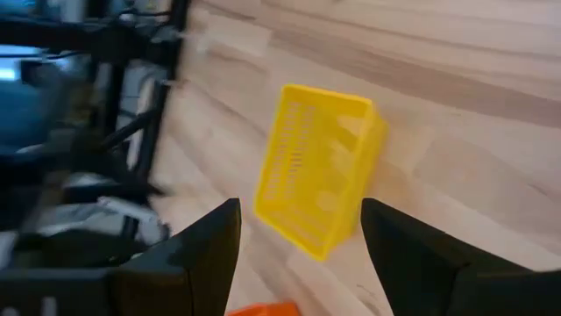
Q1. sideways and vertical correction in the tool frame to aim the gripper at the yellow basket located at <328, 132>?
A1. right: 47 millimeters, then down: 31 millimeters

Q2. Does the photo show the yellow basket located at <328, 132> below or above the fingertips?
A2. above

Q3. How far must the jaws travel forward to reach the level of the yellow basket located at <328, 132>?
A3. about 222 millimeters

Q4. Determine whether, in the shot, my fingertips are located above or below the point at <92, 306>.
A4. above

